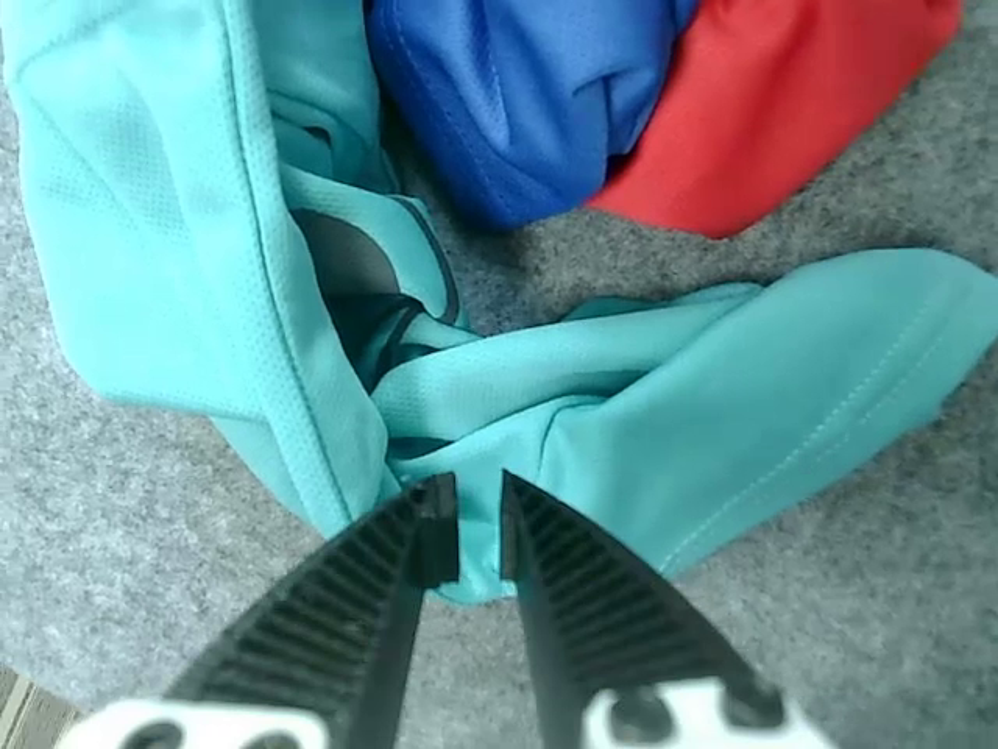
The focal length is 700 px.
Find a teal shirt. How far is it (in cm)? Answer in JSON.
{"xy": [467, 375], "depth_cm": 16.0}
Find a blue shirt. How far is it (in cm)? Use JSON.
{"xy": [515, 94], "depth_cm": 14.0}
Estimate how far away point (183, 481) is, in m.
0.22
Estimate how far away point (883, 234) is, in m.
0.18
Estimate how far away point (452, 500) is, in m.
0.12
